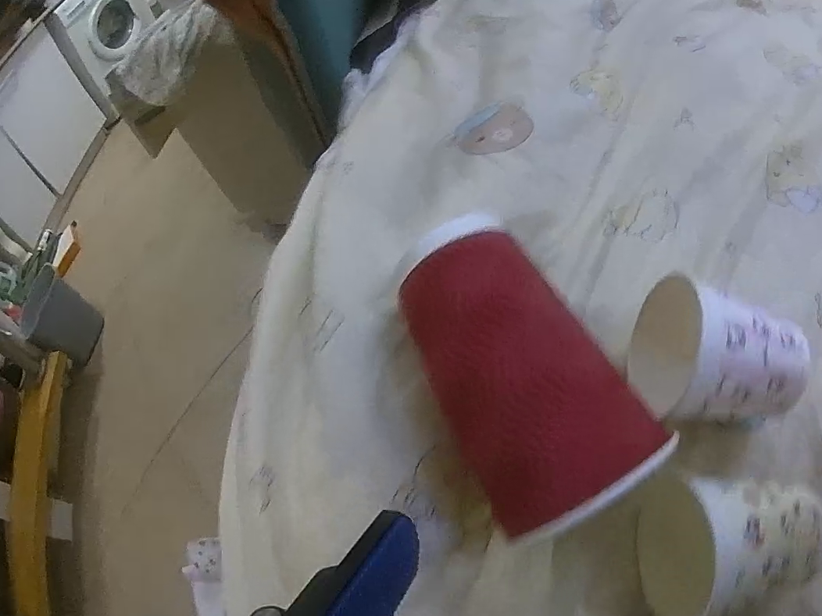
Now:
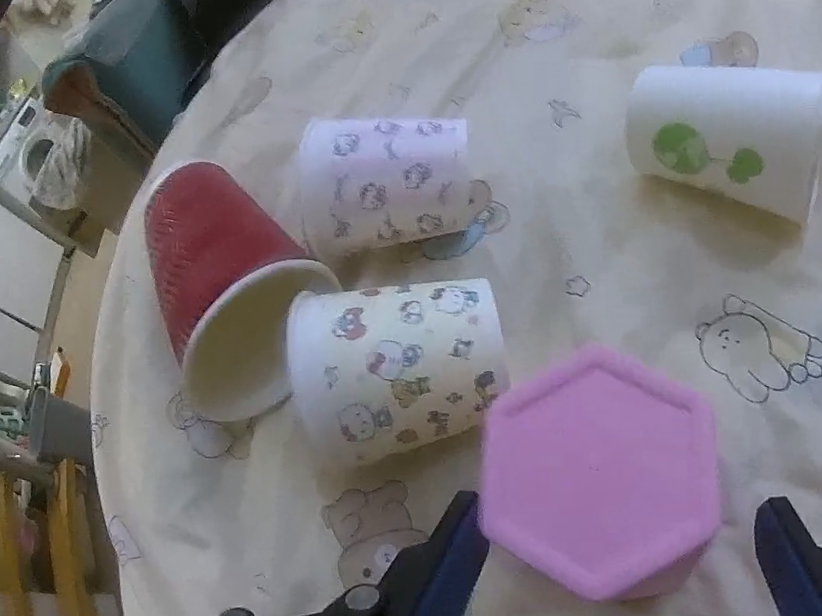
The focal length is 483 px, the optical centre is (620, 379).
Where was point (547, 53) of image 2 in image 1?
[809, 231]
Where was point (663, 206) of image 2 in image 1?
out of view
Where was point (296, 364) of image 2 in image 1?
[720, 566]
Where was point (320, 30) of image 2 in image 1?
[573, 71]
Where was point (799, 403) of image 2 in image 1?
out of view
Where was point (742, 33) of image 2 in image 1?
out of view
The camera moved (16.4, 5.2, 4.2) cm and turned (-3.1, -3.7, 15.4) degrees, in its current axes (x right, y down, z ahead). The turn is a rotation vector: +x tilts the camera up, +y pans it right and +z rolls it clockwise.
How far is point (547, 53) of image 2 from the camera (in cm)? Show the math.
In image 1: (809, 231)
Lens distortion: too large to triangulate
Depth by eye ~ 25.3 cm
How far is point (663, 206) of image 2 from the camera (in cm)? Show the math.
In image 1: out of view, so can't triangulate
Depth by eye ~ 21.1 cm
